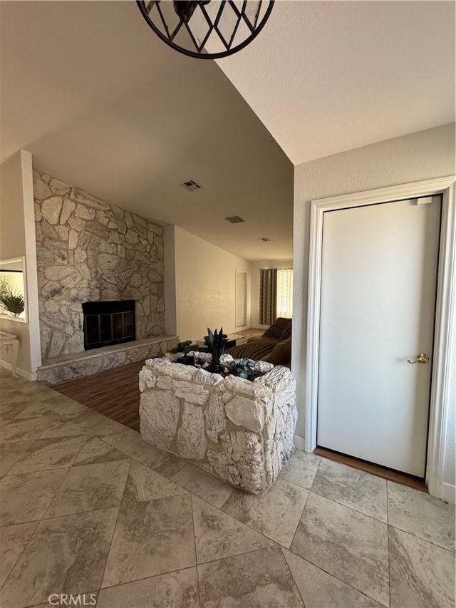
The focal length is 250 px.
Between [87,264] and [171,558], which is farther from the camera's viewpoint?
[87,264]

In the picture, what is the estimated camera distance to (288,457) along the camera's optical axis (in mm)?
1919

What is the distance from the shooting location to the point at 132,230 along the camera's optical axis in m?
4.89

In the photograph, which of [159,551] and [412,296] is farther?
[412,296]

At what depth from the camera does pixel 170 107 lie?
2348mm

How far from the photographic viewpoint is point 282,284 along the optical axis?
7637mm

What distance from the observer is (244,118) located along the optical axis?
2.43 metres

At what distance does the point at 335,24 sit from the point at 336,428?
2369 mm

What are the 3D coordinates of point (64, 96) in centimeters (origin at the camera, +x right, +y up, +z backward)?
(-151, 192, -233)

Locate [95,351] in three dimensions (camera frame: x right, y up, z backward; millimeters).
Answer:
(-2204, -792, -4172)

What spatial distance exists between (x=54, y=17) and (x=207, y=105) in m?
1.16

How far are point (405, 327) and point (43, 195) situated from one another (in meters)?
4.72

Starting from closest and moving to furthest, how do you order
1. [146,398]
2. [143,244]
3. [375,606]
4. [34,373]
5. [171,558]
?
[375,606] → [171,558] → [146,398] → [34,373] → [143,244]

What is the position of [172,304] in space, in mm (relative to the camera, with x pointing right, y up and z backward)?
(-1225, -16, -5508)

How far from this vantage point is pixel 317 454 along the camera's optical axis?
78.8 inches

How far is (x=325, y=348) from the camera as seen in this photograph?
6.45 feet

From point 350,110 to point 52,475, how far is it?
305 cm

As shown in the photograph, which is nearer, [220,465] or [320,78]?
[320,78]

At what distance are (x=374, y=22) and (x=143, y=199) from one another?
3.88 m

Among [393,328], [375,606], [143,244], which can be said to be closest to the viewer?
[375,606]

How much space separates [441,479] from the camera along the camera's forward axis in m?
1.58

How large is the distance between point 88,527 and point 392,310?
2257 millimetres

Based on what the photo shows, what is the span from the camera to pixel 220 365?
2.11 m
